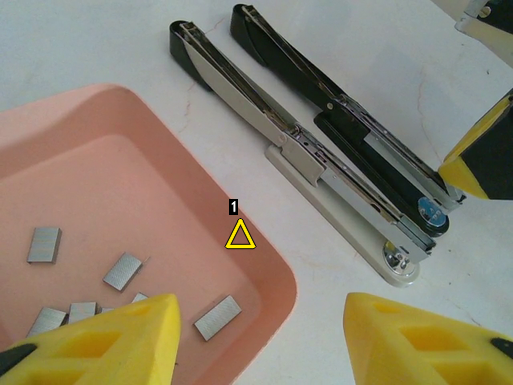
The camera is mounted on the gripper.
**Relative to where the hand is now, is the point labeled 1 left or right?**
Easy: left.

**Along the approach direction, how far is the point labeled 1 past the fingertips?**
The point labeled 1: 3.5in.

